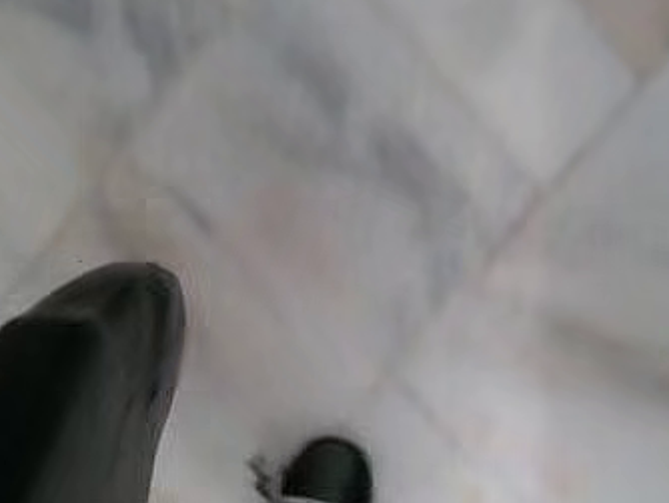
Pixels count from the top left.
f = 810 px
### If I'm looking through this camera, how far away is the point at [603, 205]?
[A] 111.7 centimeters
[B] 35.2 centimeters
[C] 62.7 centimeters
[C]

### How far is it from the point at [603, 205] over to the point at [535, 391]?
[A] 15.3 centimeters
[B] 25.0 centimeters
[A]

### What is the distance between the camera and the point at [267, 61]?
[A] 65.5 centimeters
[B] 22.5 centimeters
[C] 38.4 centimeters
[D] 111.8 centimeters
[A]

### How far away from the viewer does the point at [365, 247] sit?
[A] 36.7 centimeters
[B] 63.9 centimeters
[B]

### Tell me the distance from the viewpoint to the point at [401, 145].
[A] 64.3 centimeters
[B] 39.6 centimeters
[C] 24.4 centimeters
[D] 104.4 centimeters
[A]

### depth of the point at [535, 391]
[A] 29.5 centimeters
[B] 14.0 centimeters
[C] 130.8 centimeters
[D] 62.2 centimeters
[D]

